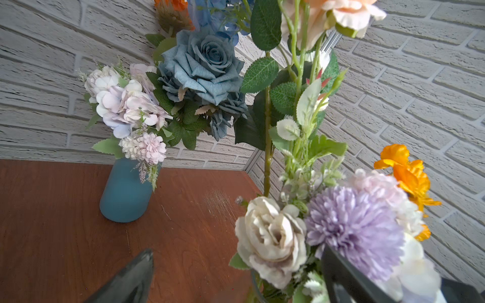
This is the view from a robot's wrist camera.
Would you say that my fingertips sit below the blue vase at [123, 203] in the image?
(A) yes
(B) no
A

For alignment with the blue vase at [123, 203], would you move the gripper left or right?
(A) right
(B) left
B

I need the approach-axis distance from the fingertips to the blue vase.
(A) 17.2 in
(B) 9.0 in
B

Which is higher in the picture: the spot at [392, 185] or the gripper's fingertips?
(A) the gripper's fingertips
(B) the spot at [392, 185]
B

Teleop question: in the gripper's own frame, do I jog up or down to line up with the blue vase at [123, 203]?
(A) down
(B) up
A

